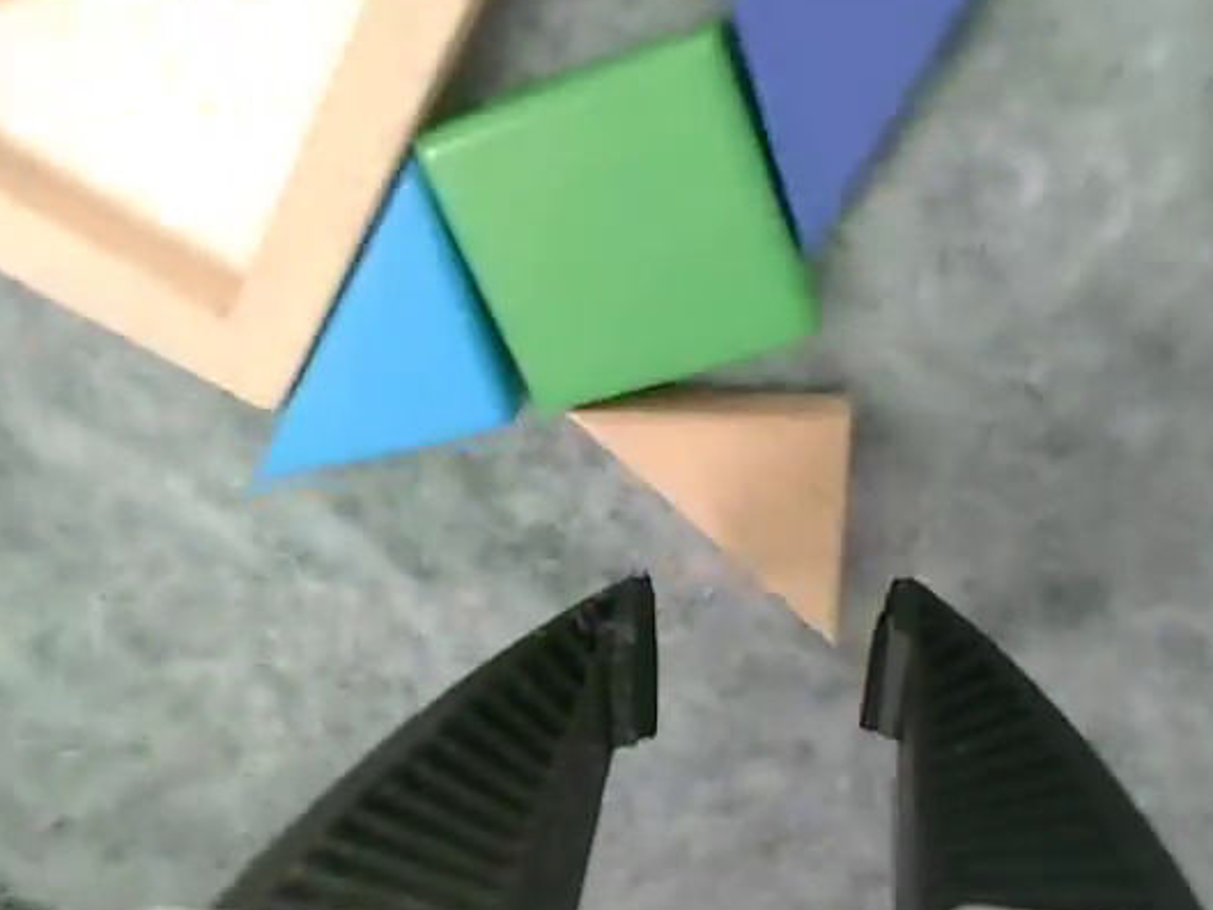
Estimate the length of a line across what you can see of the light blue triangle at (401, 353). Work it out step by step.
True size ≈ 2.4 cm
Edges: (330, 318), (515, 410)
Size in pixels = √((515 − 330)² + (410 − 318)²) = 207 px
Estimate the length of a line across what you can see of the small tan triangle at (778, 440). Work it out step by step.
True size ≈ 2.3 cm
Edges: (702, 529), (819, 393)
Size in pixels = √((819 − 702)² + (529 − 393)²) = 179 px
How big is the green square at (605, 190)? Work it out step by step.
True size ≈ 3.6 cm
Edges: (565, 75), (673, 381)
Size in pixels = √((673 − 565)² + (381 − 75)²) = 324 px
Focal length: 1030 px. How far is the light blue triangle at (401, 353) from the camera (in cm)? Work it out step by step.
Depth = focal length × true size ÷ size in pixels = 1030 × 2.4 ÷ 207 = 11.9 cm
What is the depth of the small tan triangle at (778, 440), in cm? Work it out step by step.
Depth = focal length × true size ÷ size in pixels = 1030 × 2.3 ÷ 179 = 13.2 cm
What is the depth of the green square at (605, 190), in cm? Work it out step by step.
Depth = focal length × true size ÷ size in pixels = 1030 × 3.6 ÷ 324 = 11.4 cm
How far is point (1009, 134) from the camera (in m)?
0.116
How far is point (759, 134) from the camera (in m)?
0.114
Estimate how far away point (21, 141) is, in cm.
12.0
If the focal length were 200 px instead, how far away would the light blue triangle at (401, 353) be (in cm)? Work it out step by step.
Depth = focal length × true size ÷ size in pixels = 200 × 2.4 ÷ 207 = 2.3 cm
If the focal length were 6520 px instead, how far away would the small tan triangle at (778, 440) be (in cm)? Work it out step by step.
Depth = focal length × true size ÷ size in pixels = 6520 × 2.3 ÷ 179 = 83.8 cm
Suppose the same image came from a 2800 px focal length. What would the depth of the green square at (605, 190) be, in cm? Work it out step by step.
Depth = focal length × true size ÷ size in pixels = 2800 × 3.6 ÷ 324 = 31.1 cm
